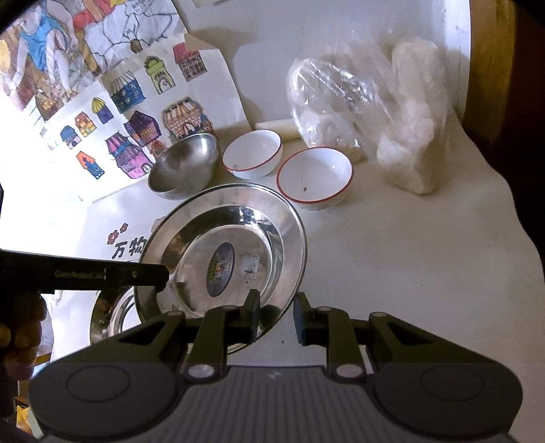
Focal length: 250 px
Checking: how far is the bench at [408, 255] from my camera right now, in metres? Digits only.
0.240

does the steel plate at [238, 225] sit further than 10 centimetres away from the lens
yes

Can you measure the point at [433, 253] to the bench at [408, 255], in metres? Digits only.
0.029

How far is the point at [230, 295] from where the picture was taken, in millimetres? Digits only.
184

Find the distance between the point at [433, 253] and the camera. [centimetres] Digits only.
23.0

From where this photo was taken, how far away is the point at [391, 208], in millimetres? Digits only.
273

